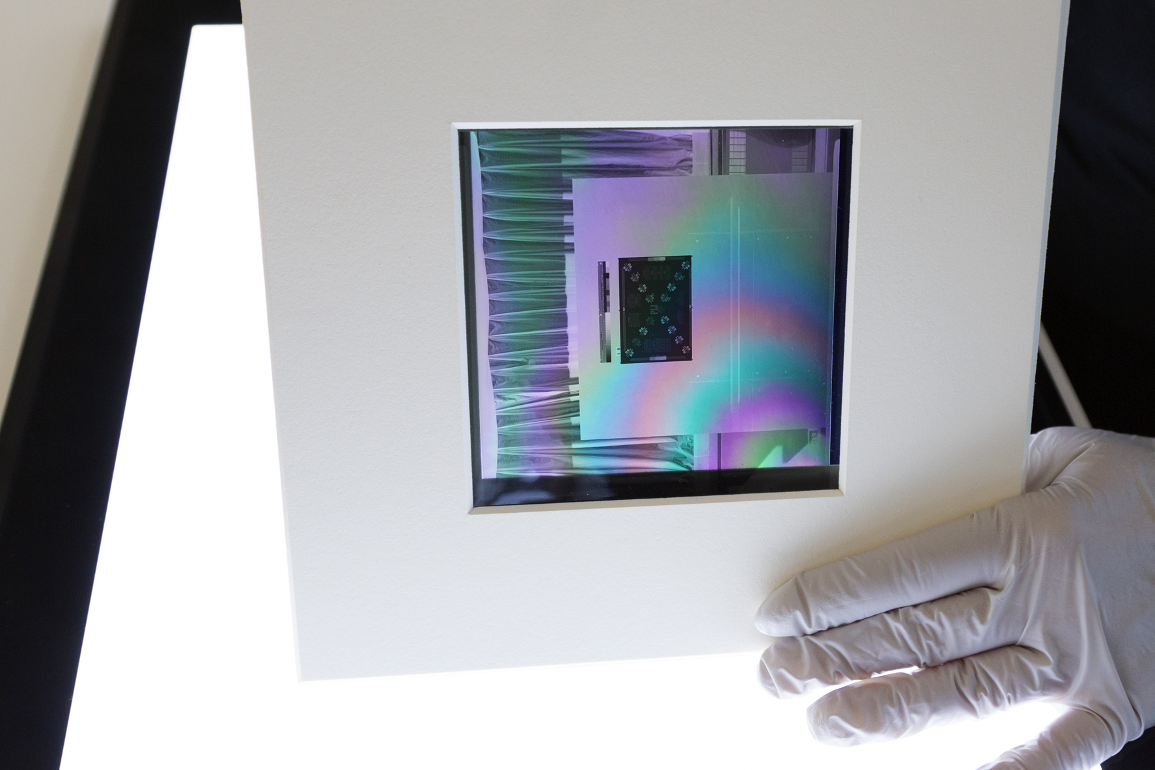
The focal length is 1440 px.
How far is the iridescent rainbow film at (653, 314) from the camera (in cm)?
47.5
